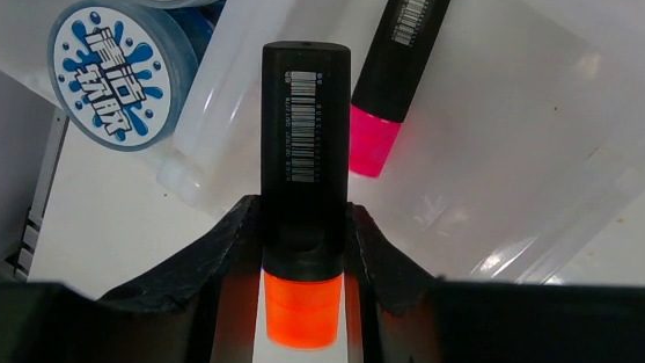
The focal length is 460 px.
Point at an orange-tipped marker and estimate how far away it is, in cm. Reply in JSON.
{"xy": [301, 306], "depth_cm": 14.5}
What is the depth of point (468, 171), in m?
0.226
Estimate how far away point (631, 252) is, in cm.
21.6
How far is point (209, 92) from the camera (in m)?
0.166
